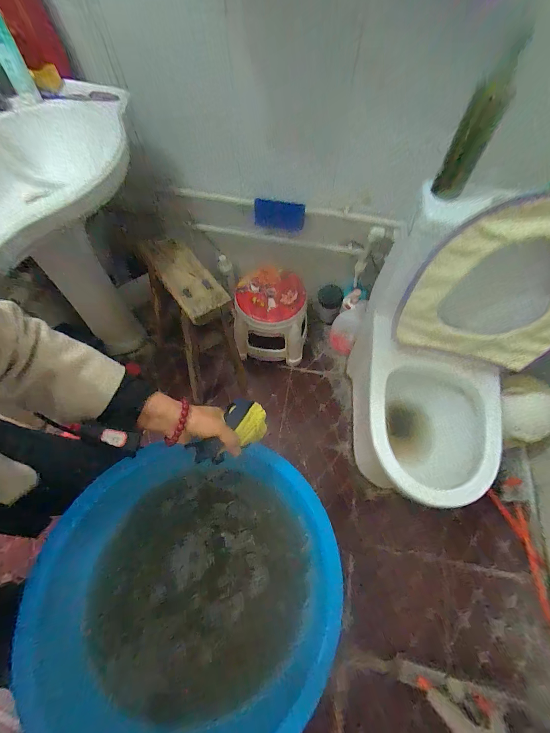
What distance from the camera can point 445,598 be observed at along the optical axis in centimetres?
91.5

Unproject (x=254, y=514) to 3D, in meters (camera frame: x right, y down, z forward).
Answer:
(-0.038, 0.271, 0.532)

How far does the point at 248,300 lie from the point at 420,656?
1251mm

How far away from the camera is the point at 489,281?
738 mm

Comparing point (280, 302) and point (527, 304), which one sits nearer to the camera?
point (527, 304)

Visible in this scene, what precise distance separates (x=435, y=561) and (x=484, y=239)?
978 millimetres

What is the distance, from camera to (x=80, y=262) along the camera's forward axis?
3.098 feet

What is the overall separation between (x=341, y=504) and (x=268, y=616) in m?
0.69

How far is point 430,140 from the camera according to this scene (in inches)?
30.47

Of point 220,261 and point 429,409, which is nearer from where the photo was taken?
point 429,409

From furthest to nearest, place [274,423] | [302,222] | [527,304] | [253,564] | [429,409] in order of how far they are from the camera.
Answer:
[274,423]
[302,222]
[429,409]
[527,304]
[253,564]

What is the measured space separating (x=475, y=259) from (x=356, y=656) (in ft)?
3.73

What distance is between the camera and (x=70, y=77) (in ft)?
2.65

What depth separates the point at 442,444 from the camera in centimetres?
91.8

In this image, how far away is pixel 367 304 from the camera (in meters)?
1.12

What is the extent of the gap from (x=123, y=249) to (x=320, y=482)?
1.05 meters

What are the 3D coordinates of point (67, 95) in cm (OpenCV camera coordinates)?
(-51.7, -67.1, 76.7)

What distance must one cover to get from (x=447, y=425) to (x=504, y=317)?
1.147ft

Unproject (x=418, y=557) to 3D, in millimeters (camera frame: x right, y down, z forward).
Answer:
(471, 629, 956)

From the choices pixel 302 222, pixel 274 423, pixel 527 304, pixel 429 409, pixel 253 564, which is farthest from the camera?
pixel 274 423

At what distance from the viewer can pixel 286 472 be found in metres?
0.54

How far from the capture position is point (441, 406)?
0.93 metres

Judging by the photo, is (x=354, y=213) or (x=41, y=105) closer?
(x=41, y=105)
